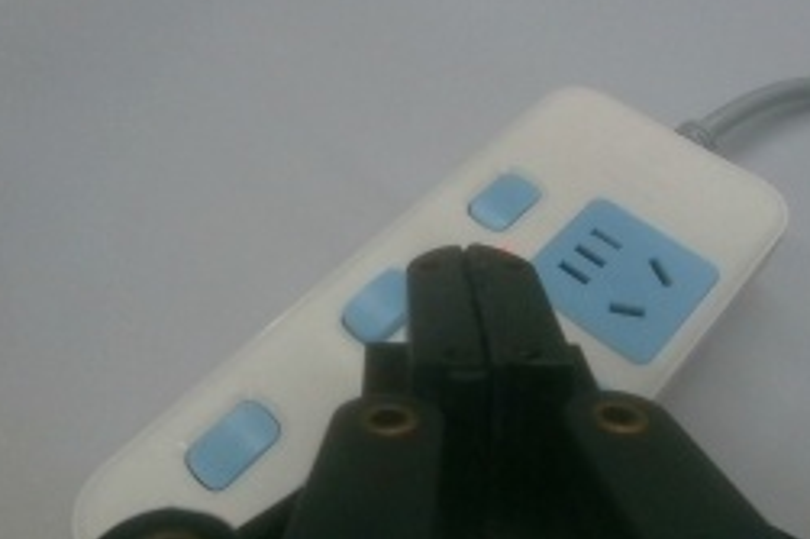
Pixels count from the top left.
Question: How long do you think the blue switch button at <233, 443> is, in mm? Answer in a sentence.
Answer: Measured along its longest side, the blue switch button at <233, 443> is about 18 mm.

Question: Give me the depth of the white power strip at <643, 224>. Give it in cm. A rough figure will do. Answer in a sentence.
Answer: The camera is separated from the white power strip at <643, 224> by 17 cm.

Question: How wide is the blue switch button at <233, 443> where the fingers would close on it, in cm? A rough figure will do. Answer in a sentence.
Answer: The span of the blue switch button at <233, 443> from edge to edge is 1 cm.

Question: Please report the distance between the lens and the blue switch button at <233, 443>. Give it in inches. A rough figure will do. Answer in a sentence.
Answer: The camera is separated from the blue switch button at <233, 443> by 5 in.

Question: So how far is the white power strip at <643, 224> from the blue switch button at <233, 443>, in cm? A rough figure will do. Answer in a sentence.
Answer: The 3D distance between the white power strip at <643, 224> and the blue switch button at <233, 443> comes to 10 cm.

